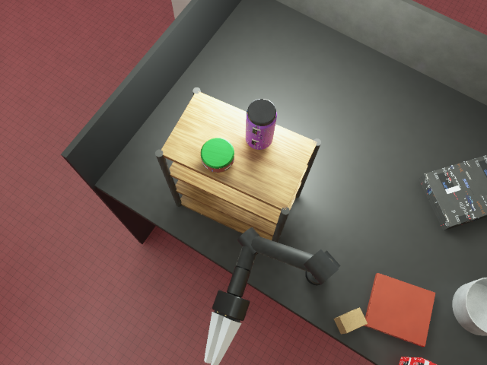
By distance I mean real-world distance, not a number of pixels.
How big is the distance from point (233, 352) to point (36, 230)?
1.23 meters

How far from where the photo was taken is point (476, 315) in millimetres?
1430

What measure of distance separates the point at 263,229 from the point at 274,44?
0.81m

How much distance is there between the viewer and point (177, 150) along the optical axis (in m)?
1.16

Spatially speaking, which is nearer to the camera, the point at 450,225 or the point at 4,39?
the point at 450,225

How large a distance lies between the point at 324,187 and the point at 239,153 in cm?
52.5

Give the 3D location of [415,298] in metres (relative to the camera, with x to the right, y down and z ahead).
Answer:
(0.548, 0.369, 1.429)

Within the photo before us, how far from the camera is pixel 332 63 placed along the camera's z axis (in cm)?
176.3

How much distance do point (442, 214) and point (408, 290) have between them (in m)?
0.28

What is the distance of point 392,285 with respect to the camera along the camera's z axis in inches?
56.78

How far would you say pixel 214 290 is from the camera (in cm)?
232.0

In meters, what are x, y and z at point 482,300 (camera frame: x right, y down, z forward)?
(0.768, 0.381, 1.447)

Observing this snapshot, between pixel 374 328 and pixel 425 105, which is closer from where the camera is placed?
pixel 374 328

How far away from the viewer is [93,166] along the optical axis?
1.50m

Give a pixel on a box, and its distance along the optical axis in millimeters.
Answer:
[350, 321], 1341 millimeters

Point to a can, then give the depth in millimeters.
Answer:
[217, 154], 1116 millimeters

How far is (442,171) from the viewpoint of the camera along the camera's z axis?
5.087ft

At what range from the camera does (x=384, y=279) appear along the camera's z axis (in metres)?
1.45

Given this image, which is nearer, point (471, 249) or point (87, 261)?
point (471, 249)
